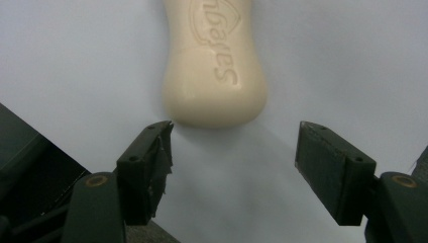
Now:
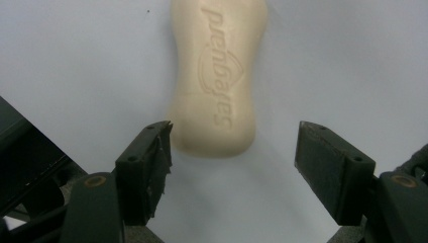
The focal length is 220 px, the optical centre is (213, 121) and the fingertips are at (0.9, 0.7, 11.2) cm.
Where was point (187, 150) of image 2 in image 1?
[186, 121]
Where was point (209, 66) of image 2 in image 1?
[201, 16]
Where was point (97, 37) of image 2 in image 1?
[87, 23]
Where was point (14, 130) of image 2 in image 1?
[32, 146]
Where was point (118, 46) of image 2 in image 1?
[108, 27]
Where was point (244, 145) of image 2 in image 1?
[255, 106]
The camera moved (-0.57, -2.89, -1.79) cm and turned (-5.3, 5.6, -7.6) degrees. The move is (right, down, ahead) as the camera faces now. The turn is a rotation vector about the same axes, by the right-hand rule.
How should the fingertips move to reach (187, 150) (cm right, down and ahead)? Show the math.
In image 1: (186, 121)
Lens distortion: small
With the camera's turn undone = (186, 121) rotated by (5.3, -5.6, 7.6) degrees = (165, 95)
Parallax in y = 95 - 150 = -55 px
Pixels from centre = 95 - 121 = -26 px
Depth = (focal length × move down - pixels from centre × move ahead) / parallax = (220 × (-2.89) - (-26) × (-1.79)) / (-55) = (-635.8 - 46.54) / (-55) = -682.34 / (-55) = 12.4 cm
Right of the camera = (x - centre x) × depth / focal length = (187 - 213) × 12.4 / 220 = -1.5 cm
Down from the camera = (y - centre y) × depth / focal length = (150 - 121) × 12.4 / 220 = 1.6 cm
Offset = (right, down, depth) - fingertips = (-1.5, 1.6, 12.4) - (0.9, 0.7, 11.2) = (-2.4, 0.9, 1.2) cm
Is that point where the fingertips would close? maybe
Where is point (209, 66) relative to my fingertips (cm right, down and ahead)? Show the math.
In image 1: (201, 16)
Lens distortion: small
With the camera's turn undone = (201, 16) rotated by (5.3, -5.6, 7.6) degrees = (194, -13)
Parallax in y = -13 - 66 = -79 px
Pixels from centre = -13 - 121 = -134 px
Depth = (focal length × move down - pixels from centre × move ahead) / parallax = (220 × (-2.89) - (-134) × (-1.79)) / (-79) = (-635.8 - 239.86) / (-79) = -875.66 / (-79) = 11.1 cm
Right of the camera = (x - centre x) × depth / focal length = (209 - 213) × 11.1 / 220 = -0.2 cm
Down from the camera = (y - centre y) × depth / focal length = (66 - 121) × 11.1 / 220 = -2.8 cm
Offset = (right, down, depth) - fingertips = (-0.2, -2.8, 11.1) - (0.9, 0.7, 11.2) = (-1.1, -3.5, -0.1) cm
Is that point where the fingertips would close? no
